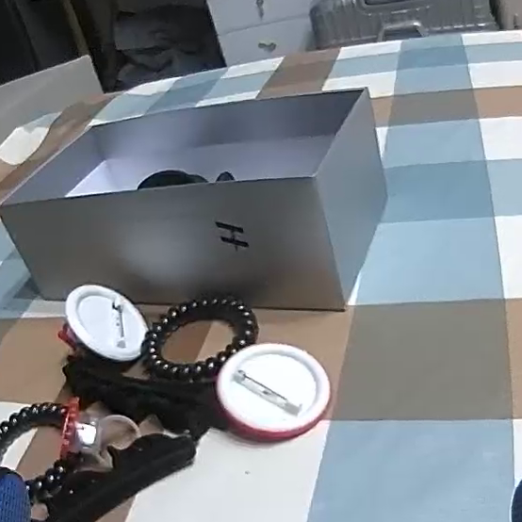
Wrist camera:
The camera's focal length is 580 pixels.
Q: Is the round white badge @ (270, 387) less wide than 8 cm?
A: Yes.
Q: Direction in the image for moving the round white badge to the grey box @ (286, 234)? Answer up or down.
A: Up.
